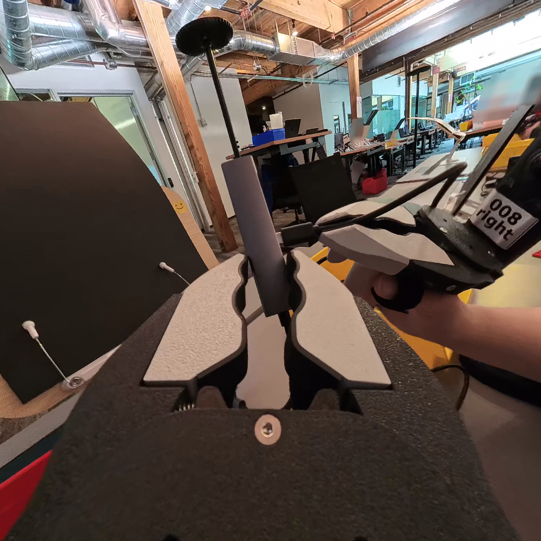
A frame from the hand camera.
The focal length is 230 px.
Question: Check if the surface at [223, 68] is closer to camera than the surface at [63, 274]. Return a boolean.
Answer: false

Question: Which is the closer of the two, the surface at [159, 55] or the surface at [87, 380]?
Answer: the surface at [87, 380]

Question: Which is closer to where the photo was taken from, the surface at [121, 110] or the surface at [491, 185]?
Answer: the surface at [491, 185]

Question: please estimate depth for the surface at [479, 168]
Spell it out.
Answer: five hundred ninety-eight millimetres

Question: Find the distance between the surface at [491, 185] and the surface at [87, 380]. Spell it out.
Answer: one thousand six hundred ninety-one millimetres

